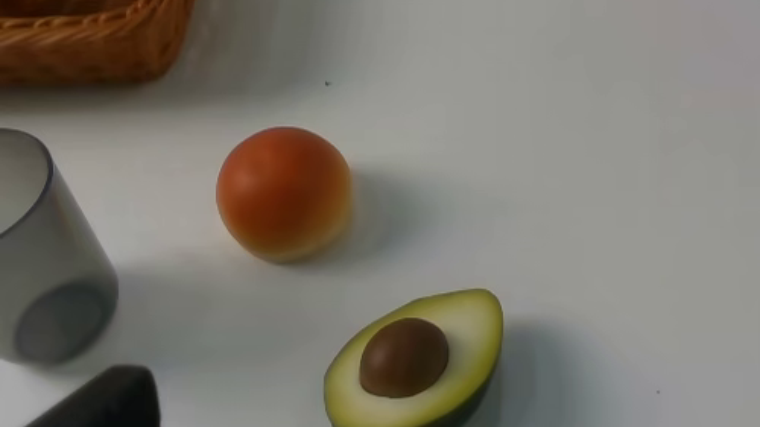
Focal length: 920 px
With respect to the fingers, the orange-red fruit at (285, 180) is located on the left.
With respect to the fingers, the halved avocado at (386, 426) is located on the left.
The forward distance from the fingertips along the gripper's pointing direction to the orange-red fruit at (285, 180) is 0.288 meters.
The approach-axis offset between the TCP and the halved avocado at (386, 426) is 0.189 meters.
The tool-frame vertical offset from the gripper line to the halved avocado at (386, 426) comes out to 0.158 meters down.
